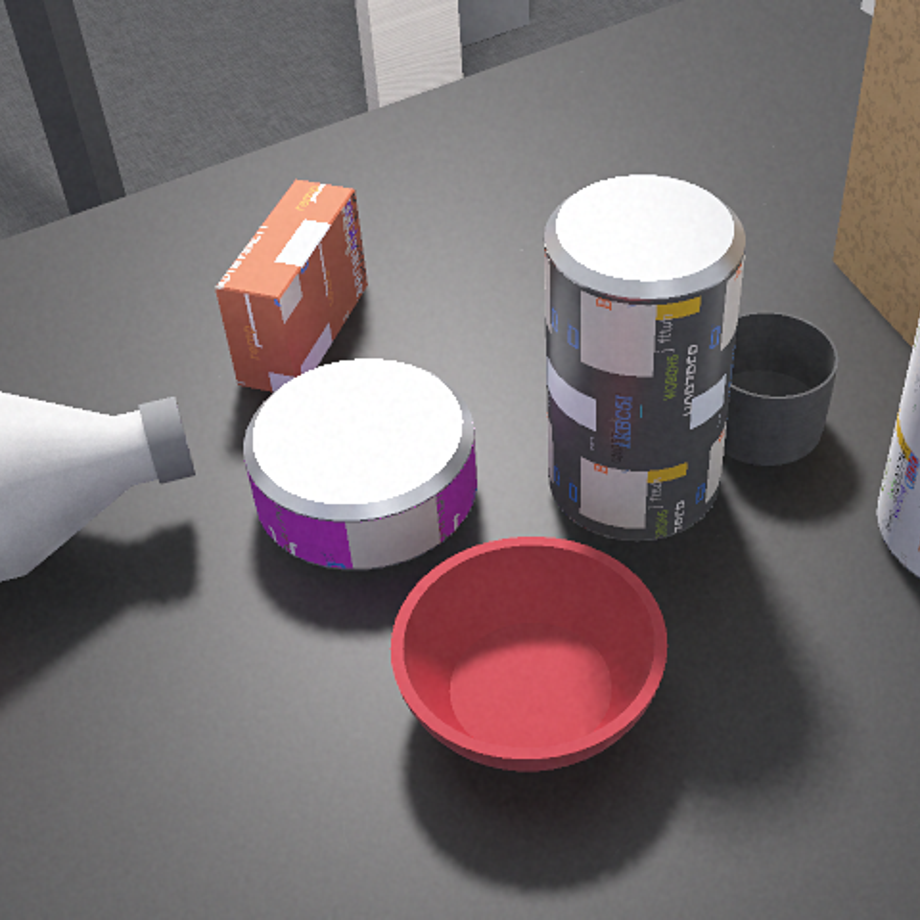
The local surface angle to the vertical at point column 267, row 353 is 0 degrees.
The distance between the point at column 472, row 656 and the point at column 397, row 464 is 75 mm.
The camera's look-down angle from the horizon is 45 degrees.
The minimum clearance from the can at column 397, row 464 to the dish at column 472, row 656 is 26 mm.
